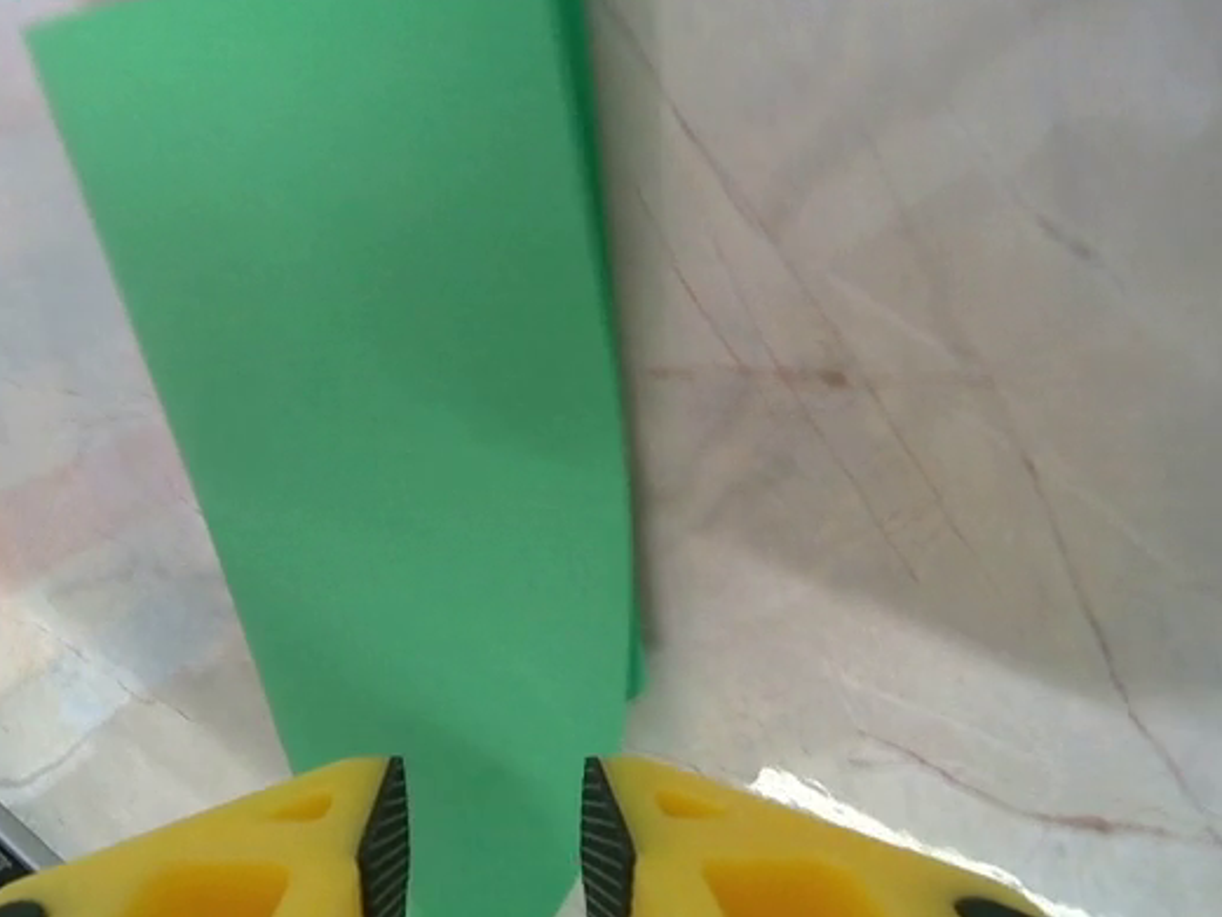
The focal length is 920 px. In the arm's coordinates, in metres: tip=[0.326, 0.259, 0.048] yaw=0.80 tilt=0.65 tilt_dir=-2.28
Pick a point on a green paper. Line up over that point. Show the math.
Green paper: at (327, 137)
Going straight down, the gripper lands at: (669, 615)
Offset right in the image ≈ -0.052 m
Offset up in the image ≈ 0.056 m
Image right, in the arm's axes = (cos(yaw), sin(yaw)) = (cos(0.80), sin(0.80)) = (0.697, 0.717)
Image up, in the arm's axes = (-sin(yaw), cos(yaw)) = (-0.717, 0.697)
Move = offset right × image right + offset up × image up = -0.052 × (0.697, 0.717) + 0.056 × (-0.717, 0.697) = (-0.076, 0.002) m
Target = tip + move = (0.326, 0.259) + (-0.076, 0.002) = (0.250, 0.261) m
Length of the move = √((-0.076)² + 0.002²) = 0.076 m
Lined up before the move (within 0.02 m)? 0.076 ≥ 0.02, so no
